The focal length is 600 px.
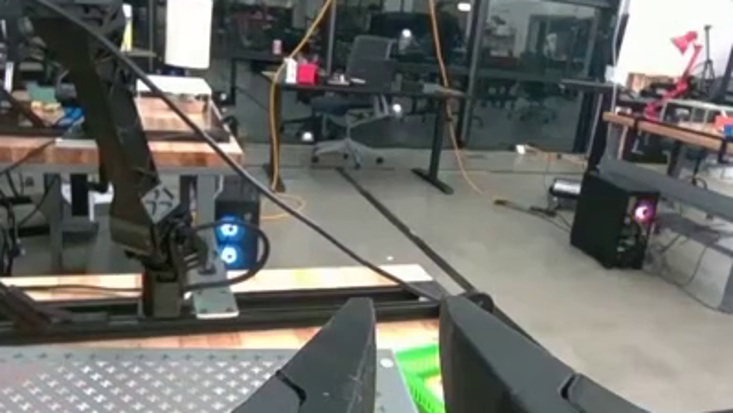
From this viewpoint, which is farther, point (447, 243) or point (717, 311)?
point (447, 243)

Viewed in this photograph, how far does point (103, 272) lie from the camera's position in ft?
7.996

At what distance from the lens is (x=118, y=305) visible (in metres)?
0.718

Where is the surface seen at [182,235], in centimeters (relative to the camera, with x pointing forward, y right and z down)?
(67.7, -20.8, 3.4)

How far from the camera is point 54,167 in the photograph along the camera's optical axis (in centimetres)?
152.4

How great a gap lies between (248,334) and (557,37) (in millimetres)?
5192

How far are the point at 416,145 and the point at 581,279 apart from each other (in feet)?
8.399

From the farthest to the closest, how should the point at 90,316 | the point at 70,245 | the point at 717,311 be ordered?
the point at 717,311 → the point at 70,245 → the point at 90,316

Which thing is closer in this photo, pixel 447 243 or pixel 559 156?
pixel 447 243

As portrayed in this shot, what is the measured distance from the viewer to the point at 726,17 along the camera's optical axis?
378.5cm

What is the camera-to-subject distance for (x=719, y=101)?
3473mm

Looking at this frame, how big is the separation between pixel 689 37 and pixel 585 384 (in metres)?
4.613

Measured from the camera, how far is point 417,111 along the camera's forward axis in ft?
17.063

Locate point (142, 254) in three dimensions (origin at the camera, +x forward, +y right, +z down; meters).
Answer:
(0.661, -0.249, 0.053)

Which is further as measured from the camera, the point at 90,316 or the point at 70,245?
the point at 70,245

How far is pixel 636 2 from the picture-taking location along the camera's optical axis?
14.811 feet

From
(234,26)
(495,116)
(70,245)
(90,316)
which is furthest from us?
(495,116)

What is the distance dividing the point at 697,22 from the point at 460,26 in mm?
1812

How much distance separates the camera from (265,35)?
466.1 centimetres

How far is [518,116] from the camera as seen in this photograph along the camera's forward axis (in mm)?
5410

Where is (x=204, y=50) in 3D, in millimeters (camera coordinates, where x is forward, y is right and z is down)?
(2320, -622, -599)

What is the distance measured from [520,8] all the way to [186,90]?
12.714 ft

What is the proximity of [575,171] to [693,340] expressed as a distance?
285.0 centimetres
